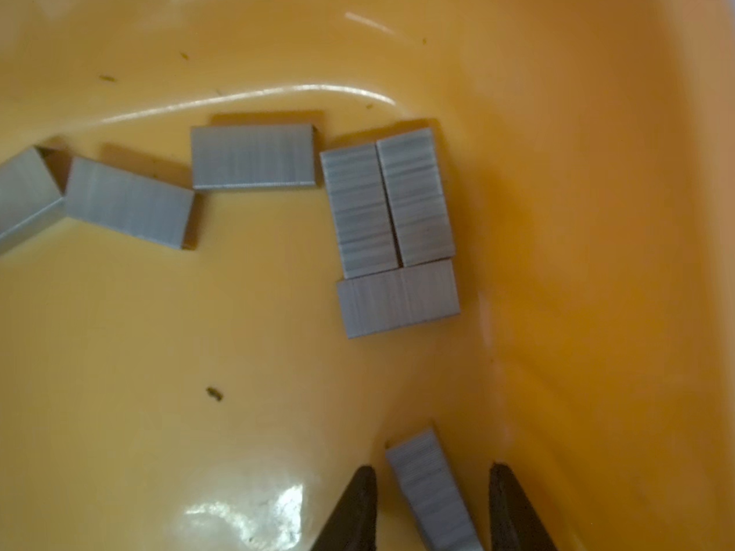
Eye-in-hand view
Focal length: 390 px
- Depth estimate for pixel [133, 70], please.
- 9 cm
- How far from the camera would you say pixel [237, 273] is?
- 10 cm
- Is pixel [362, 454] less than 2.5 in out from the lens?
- no
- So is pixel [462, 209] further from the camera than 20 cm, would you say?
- no
